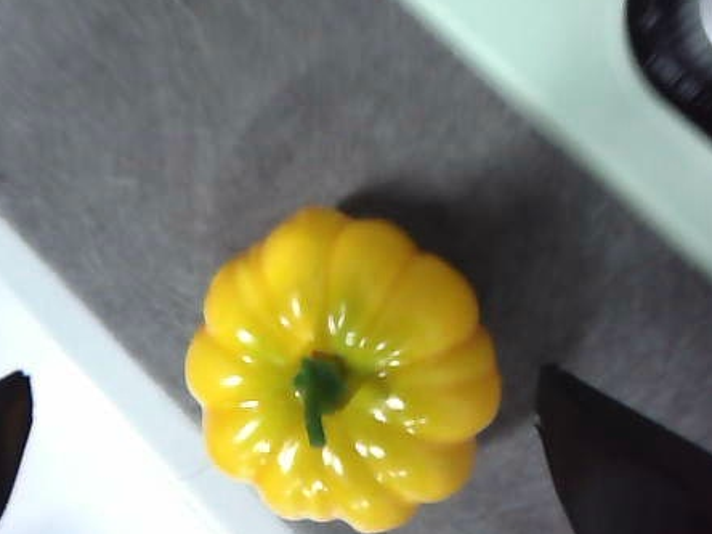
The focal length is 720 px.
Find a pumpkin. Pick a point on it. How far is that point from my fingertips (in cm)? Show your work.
Where the fingertips would meet: pixel (289, 392), depth: about 12.3 cm
Pumpkin: pixel (343, 368), depth: about 17.7 cm
Ahead = object depth - fingertip depth = 17.7 - 12.3 = 5.4 cm
Right of the fingertips: about 1.4 cm
Down from the fingertips: about 0.7 cm
Total distance = sqrt(ahead^2 + right^2 + down^2) = sqrt(5.4^2 + 1.4^2 + 0.7^2) = 5.6 cm
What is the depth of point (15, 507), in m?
0.27
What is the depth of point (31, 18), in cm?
24.9
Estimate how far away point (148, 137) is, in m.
0.24
